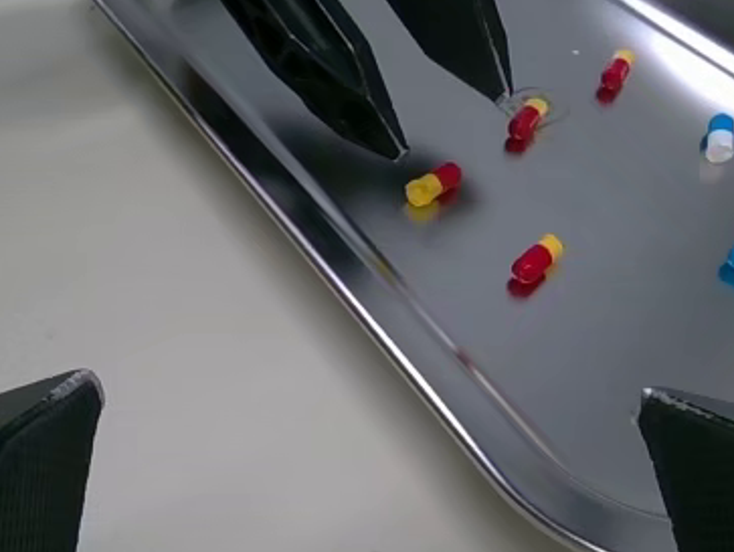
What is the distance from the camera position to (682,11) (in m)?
0.306

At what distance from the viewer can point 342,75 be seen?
0.212m

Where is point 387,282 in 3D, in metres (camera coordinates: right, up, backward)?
(0.004, -0.002, -0.193)

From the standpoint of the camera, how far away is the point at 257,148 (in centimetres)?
22.4

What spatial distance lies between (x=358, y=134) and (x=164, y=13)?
123mm

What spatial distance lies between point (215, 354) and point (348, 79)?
8.0cm

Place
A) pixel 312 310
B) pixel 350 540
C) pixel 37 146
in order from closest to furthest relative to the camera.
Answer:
pixel 350 540, pixel 312 310, pixel 37 146

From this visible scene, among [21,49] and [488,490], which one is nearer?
[488,490]

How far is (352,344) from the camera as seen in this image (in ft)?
0.659

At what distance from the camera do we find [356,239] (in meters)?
0.227

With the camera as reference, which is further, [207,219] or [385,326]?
[207,219]

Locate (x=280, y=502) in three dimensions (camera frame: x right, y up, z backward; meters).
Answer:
(-0.020, -0.051, -0.170)

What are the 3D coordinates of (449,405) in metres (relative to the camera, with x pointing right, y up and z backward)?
(0.017, -0.028, -0.168)

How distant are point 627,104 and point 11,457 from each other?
10.06 inches

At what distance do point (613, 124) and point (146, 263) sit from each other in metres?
0.161

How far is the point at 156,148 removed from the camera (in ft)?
0.813

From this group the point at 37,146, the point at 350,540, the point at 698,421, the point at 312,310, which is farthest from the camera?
the point at 37,146

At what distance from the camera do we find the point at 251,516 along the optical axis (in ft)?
0.549

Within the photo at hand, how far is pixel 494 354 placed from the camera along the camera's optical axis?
204mm

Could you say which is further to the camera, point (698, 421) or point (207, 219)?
point (207, 219)

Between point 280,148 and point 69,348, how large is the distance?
0.311ft

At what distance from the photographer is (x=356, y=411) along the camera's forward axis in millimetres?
187
